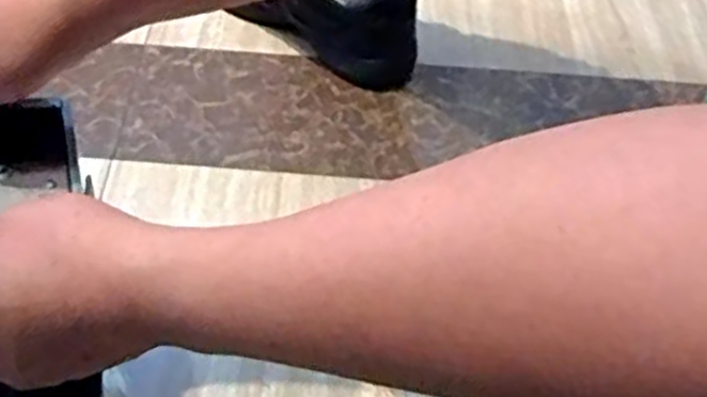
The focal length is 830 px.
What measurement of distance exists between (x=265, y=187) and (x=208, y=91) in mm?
132

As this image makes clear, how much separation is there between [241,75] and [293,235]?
0.534m

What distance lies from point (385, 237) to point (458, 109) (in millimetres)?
536

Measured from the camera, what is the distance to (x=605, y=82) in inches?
32.01

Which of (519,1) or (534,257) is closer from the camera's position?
(534,257)

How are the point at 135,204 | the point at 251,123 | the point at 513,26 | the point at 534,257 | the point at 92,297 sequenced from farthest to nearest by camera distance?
the point at 513,26, the point at 251,123, the point at 135,204, the point at 92,297, the point at 534,257

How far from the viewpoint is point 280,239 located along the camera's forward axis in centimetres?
28.4

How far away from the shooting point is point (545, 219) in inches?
9.32

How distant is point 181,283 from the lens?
289mm

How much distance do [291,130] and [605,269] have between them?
0.546m

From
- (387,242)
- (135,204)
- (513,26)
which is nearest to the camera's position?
(387,242)

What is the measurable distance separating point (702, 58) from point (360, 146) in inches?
14.34

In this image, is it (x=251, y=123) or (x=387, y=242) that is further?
(x=251, y=123)

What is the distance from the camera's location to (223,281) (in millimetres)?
281

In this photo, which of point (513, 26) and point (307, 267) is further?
point (513, 26)

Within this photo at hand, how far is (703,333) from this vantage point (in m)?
0.211

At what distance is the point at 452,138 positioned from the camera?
757 mm

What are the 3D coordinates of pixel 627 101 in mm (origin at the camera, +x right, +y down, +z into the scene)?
(256, -92, 808)

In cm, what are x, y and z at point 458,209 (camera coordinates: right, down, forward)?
(3.1, 0.3, 25.2)

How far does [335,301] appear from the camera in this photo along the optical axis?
26.6 cm

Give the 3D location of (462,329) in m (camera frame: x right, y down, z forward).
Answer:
(0.031, 0.037, 0.246)

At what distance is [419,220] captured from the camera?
0.257 m

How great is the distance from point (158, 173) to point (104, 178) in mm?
48
